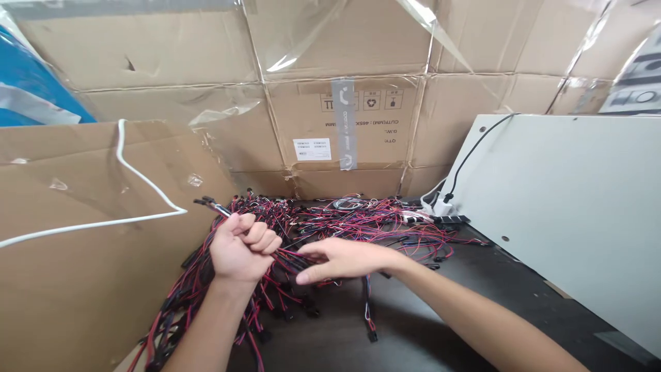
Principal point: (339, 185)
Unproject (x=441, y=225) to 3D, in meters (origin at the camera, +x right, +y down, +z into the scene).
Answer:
(0.284, 0.150, 0.454)

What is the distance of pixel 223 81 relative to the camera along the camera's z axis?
0.362 meters

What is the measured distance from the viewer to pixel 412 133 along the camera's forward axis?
1.382 feet

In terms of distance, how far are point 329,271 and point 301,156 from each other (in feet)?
1.251

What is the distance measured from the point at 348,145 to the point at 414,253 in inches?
15.41

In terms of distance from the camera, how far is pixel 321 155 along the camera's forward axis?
1.519ft

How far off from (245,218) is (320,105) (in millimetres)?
361

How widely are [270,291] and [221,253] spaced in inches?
7.46

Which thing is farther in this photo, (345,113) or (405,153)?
(405,153)

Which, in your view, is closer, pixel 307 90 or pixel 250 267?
pixel 250 267

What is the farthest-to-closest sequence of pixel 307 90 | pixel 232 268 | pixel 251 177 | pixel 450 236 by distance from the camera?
pixel 251 177 > pixel 450 236 > pixel 307 90 > pixel 232 268

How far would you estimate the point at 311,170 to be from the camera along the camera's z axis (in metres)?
0.506

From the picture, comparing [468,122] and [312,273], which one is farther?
[468,122]

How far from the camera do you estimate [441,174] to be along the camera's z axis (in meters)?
0.521

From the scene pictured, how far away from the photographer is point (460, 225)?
0.461m

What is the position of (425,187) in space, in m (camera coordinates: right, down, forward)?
(0.293, 0.011, 0.552)

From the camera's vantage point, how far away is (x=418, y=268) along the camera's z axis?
19.9cm

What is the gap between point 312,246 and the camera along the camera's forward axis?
0.238m

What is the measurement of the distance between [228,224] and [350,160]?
35.5cm

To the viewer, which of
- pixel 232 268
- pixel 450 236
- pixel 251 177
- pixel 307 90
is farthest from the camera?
pixel 251 177

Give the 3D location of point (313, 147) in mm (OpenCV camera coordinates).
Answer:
(-74, -140, 454)

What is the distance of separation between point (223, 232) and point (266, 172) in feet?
1.186

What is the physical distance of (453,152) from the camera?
0.475m
